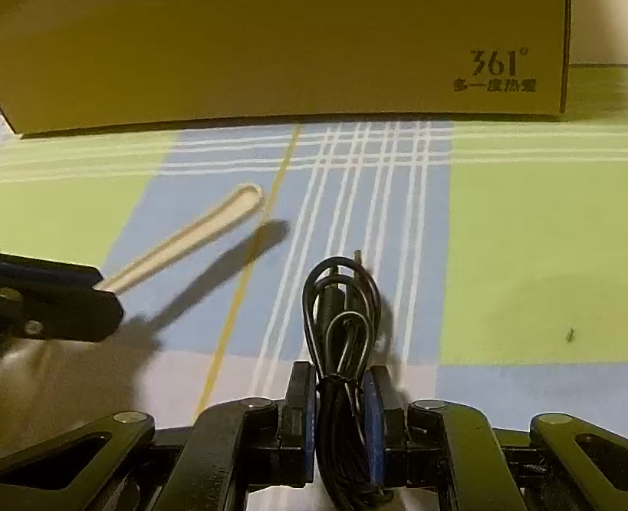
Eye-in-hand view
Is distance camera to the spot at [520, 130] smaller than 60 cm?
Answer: Yes.
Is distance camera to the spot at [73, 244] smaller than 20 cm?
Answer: No.
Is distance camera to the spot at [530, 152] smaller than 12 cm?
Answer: No.
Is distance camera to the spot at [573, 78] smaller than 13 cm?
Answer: No.
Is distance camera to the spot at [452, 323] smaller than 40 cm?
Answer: Yes.
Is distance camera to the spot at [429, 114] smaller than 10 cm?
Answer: No.
